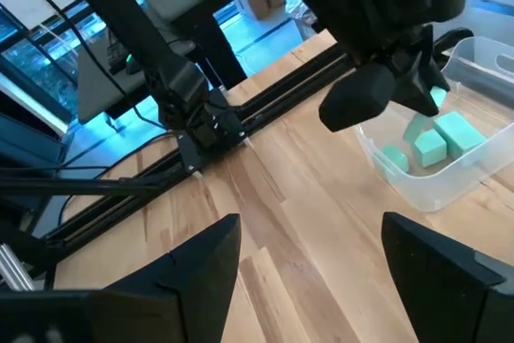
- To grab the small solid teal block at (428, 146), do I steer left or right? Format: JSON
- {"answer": "right"}
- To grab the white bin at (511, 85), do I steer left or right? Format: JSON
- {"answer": "right"}
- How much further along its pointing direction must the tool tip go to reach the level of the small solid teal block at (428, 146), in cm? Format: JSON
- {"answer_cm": 25.4}
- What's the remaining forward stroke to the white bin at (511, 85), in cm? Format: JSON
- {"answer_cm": 31.0}
